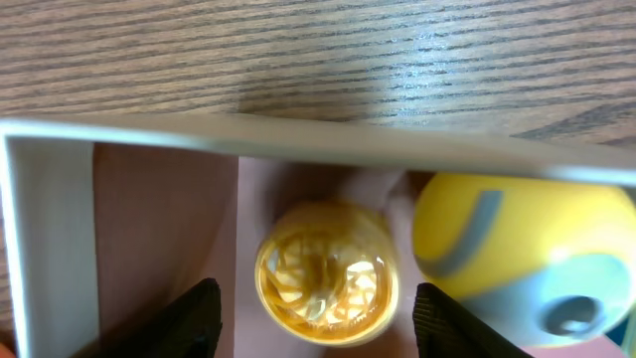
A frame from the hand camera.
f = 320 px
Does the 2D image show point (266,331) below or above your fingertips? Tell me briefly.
In the 2D image, point (266,331) is below the fingertips.
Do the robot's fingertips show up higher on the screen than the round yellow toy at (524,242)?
No.
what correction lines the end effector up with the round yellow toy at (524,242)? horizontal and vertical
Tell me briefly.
The offset is 4.9 cm right and 2.6 cm up.
